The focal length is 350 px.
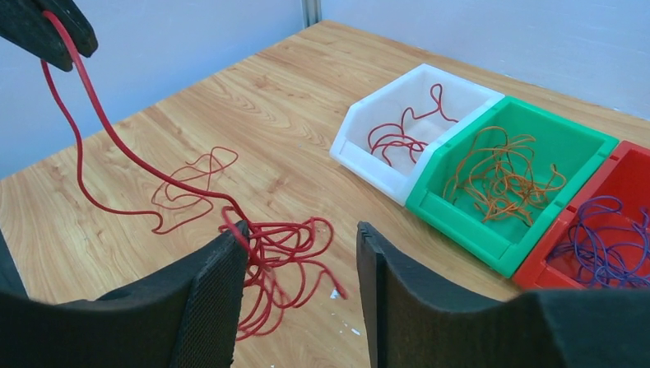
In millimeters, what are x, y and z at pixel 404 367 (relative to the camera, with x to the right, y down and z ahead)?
(16, 38, 73)

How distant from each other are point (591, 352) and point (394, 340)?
54 mm

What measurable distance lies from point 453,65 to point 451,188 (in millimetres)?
327

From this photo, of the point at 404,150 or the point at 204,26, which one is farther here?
the point at 204,26

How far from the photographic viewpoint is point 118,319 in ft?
0.166

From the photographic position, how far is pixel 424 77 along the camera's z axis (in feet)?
1.578

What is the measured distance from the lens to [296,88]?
24.20 inches

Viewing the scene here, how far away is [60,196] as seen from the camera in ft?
1.543

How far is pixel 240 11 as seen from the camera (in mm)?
696

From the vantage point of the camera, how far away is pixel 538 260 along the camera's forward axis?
301 millimetres

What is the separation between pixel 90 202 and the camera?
0.458 metres

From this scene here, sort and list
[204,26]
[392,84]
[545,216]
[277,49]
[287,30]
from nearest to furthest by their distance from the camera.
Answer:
1. [545,216]
2. [392,84]
3. [204,26]
4. [277,49]
5. [287,30]

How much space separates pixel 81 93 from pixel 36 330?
25.66 inches

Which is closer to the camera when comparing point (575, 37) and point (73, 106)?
point (575, 37)

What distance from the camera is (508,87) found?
1.875ft

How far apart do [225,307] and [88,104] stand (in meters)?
0.615

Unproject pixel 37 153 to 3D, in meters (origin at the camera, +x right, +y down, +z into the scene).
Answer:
(-0.468, -0.050, 0.561)

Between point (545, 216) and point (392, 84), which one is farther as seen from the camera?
point (392, 84)

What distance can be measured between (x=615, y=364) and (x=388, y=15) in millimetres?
754

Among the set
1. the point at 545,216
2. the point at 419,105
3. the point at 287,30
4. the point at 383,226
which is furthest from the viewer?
the point at 287,30

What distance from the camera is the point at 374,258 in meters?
0.104

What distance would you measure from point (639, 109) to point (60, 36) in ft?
2.119

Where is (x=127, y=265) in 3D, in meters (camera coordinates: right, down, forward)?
(-0.219, 0.090, 0.386)
